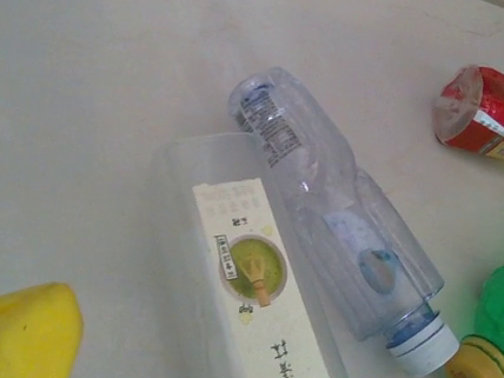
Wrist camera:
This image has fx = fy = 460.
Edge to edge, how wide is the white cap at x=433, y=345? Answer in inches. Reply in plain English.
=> 0.7 inches or so.
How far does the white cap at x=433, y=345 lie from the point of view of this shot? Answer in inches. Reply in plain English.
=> The camera is 8.8 inches from the white cap at x=433, y=345.
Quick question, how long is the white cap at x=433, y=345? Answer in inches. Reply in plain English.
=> Somewhere around 1.2 inches.
